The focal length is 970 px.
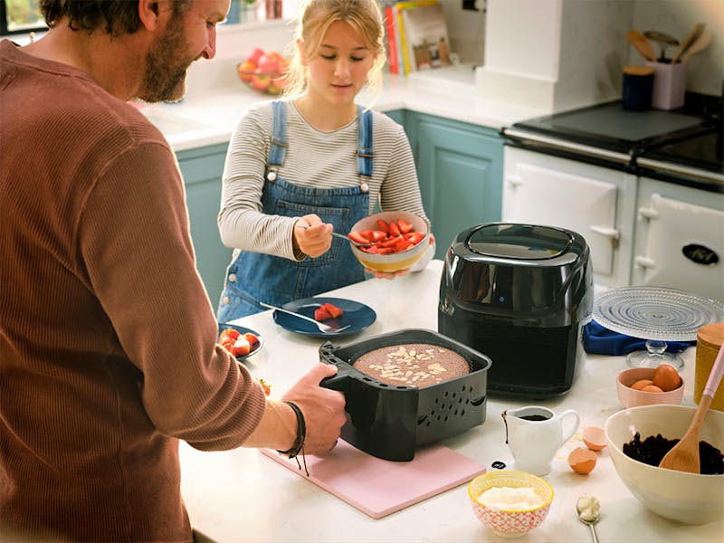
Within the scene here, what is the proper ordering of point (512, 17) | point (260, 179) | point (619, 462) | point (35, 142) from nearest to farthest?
point (35, 142) < point (619, 462) < point (260, 179) < point (512, 17)

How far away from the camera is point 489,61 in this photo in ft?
12.1

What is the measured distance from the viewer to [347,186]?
89.6 inches

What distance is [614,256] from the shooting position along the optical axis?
3.09 m

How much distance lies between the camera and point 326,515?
133cm

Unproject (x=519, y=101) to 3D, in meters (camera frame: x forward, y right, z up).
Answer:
(3.58, 0.58, 0.62)

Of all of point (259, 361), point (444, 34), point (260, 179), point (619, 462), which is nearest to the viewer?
point (619, 462)

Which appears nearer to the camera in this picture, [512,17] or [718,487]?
[718,487]

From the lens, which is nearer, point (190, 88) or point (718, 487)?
point (718, 487)

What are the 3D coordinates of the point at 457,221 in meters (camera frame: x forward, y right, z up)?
(3.58, 0.35, 0.18)

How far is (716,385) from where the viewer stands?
1375 millimetres

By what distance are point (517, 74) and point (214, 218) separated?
124cm

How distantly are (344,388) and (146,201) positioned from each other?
1.72 ft

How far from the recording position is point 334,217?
7.48 ft

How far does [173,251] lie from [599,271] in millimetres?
2254

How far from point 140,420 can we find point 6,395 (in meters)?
0.17

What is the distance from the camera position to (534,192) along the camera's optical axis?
3.26 m

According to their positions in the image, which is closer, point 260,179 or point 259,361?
point 259,361

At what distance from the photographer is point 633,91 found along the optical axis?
3.45 meters

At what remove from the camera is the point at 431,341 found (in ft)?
5.43

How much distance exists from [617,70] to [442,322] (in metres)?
2.27

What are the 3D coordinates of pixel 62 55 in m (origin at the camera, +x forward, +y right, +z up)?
(1.15, -0.35, 0.26)

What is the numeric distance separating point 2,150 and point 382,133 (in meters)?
1.31
